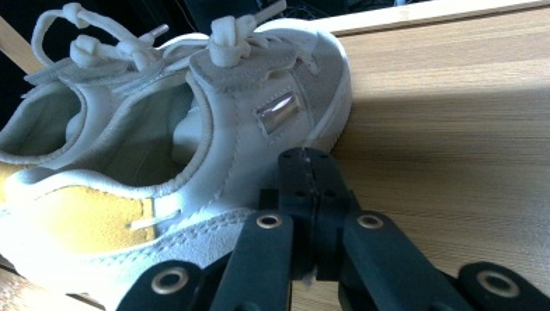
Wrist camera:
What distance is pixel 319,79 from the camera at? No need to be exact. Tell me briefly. The estimated depth of pixel 319,79 from the camera is 12 centimeters.
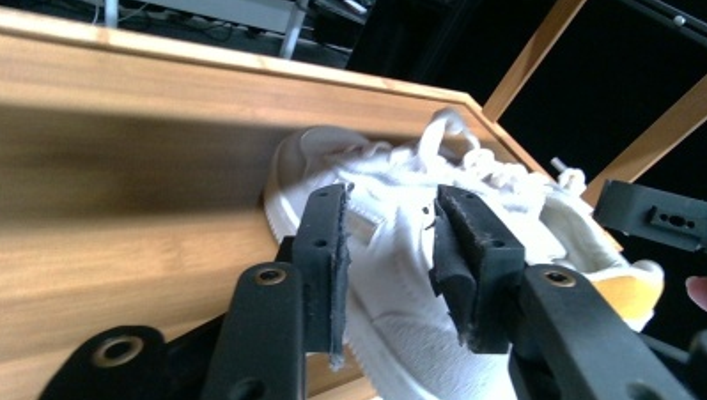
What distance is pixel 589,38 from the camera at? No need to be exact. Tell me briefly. The estimated depth of pixel 589,38 from the camera is 106 centimeters.
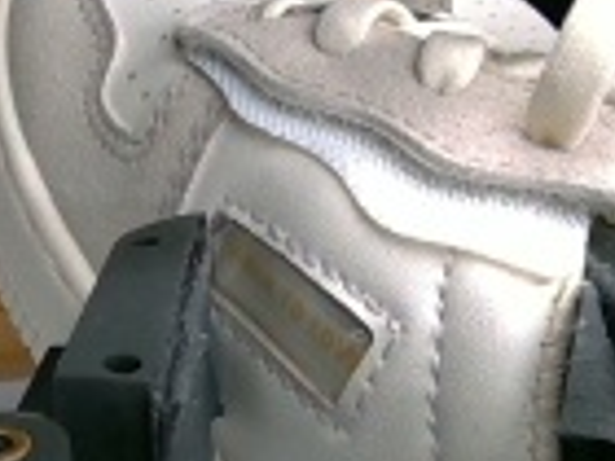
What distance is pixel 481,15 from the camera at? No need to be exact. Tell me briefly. The estimated depth of pixel 481,15 from the camera is 19 centimeters.
